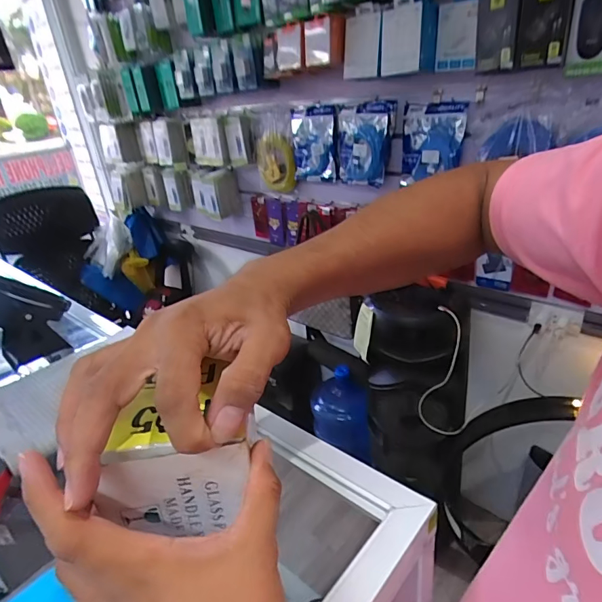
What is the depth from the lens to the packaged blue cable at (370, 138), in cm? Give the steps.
Opposite edges: (368, 101), (359, 184)
Real span across the view ≈ 23.8 cm
Span in pixels = √((368 − 359)² + (184 − 101)²) = 83 px
Focal length ≈ 430 px
Depth = focal length × real span / span in pixels = 430 × 23.8 / 83 = 123.3 cm
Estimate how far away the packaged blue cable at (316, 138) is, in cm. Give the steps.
Opposite edges: (313, 105), (314, 180)
Real span across the view ≈ 23.3 cm
Span in pixels = √((314 − 313)² + (180 − 105)²) = 75 px
Depth = focal length × real span / span in pixels = 430 × 23.3 / 75 = 133.6 cm
